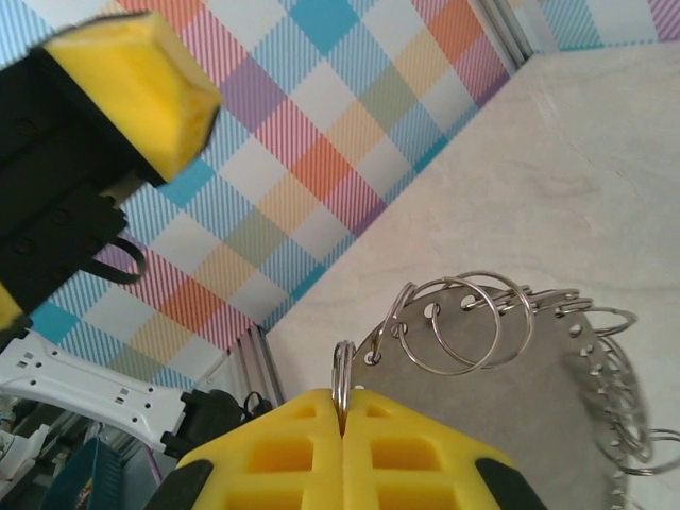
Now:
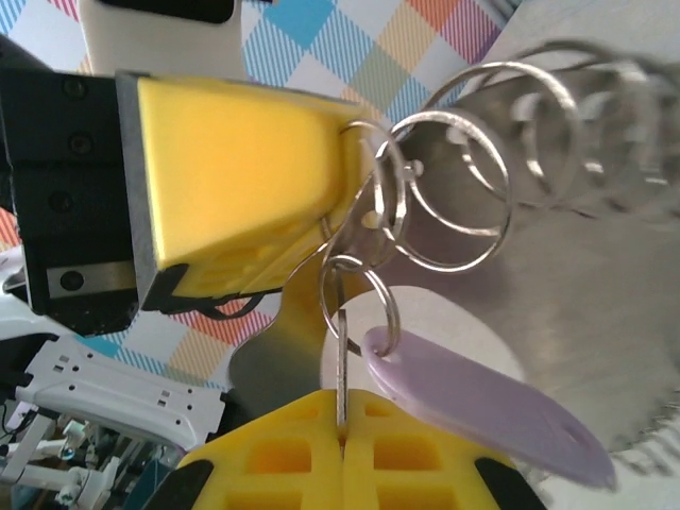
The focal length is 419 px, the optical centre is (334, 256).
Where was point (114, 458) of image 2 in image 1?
[43, 426]
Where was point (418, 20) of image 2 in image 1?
[435, 49]
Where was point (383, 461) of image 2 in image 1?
on the gripper
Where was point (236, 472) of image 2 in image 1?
on the gripper
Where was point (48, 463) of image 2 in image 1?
out of view
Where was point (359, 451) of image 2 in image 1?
on the gripper
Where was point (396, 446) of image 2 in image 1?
on the gripper
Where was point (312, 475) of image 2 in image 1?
on the gripper
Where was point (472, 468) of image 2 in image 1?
on the gripper
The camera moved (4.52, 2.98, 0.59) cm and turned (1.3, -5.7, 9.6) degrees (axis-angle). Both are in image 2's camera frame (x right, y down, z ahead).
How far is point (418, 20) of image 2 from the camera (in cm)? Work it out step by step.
Same point in image 1: (435, 49)
Lens distortion: small
Corrected for the turn = (435, 49) rotated by (-1.3, 5.7, -9.6) degrees = (443, 38)
Shift in x = 443 - 418 = 25 px
Pixels from centre = 443 - 334 = 109 px
Depth = (focal length * move right - pixels from centre * move ahead) / shift = (419 * 4.52 - 109 * 0.59) / 25 = (1893.88 - 64.31) / 25 = 1829.57 / 25 = 73.2 cm
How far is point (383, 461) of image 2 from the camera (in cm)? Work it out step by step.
Same point in image 1: it moves with the camera, so can't triangulate
Estimated depth ≈ 7.2 cm
